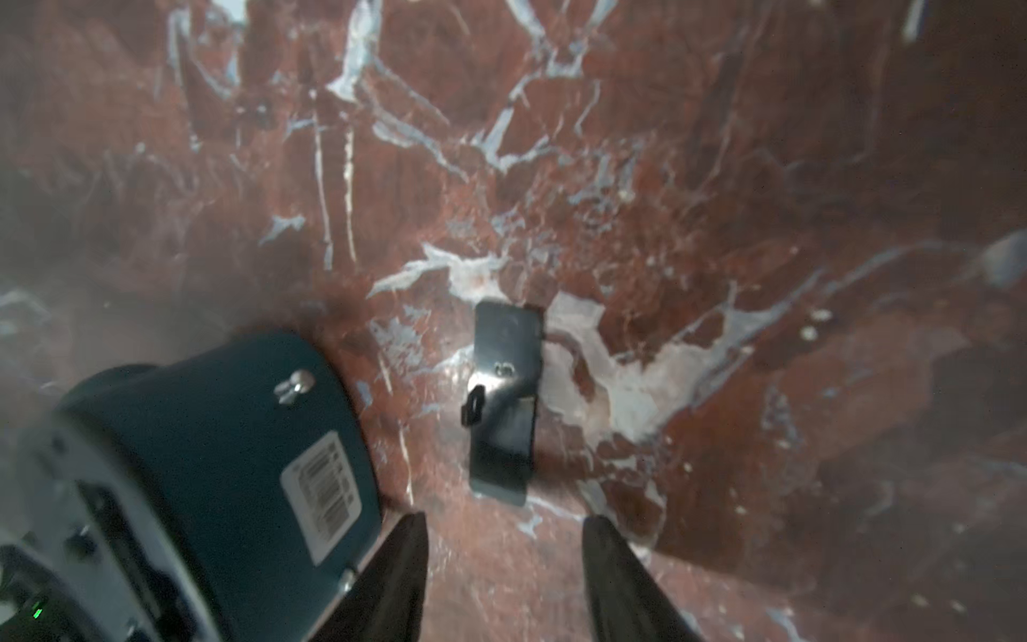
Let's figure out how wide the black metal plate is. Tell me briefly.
In reality, the black metal plate is 19 millimeters wide.
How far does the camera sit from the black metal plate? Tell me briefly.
Looking through the camera, the black metal plate is about 100 millimeters away.
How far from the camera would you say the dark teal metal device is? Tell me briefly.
The dark teal metal device appears at a camera distance of 84 millimeters.
